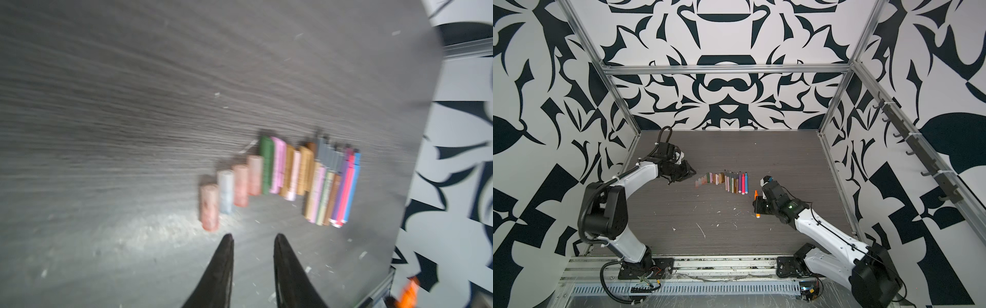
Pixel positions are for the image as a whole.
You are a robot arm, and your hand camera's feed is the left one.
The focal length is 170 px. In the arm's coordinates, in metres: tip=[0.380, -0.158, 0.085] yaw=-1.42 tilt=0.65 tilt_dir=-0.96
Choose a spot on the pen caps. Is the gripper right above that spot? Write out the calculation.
Pen caps: at (254, 174)
Where the gripper would land: (206, 196)
Offset right in the picture ≈ 0.048 m
Offset up in the picture ≈ 0.010 m
Picture right, in the arm's axes = (cos(yaw), sin(yaw)) = (cos(-1.42), sin(-1.42)) = (0.150, -0.989)
Picture up, in the arm's axes = (-sin(yaw), cos(yaw)) = (0.989, 0.150)
Move = offset right × picture right + offset up × picture up = 0.048 × (0.150, -0.989) + 0.010 × (0.989, 0.150) = (0.017, -0.046) m
New position = tip + move = (0.380, -0.158) + (0.017, -0.046) = (0.397, -0.204) m
Length of the move = √(0.017² + (-0.046)²) = 0.049 m
Lined up (within 0.02 m)? 0.049 ≥ 0.02, so no
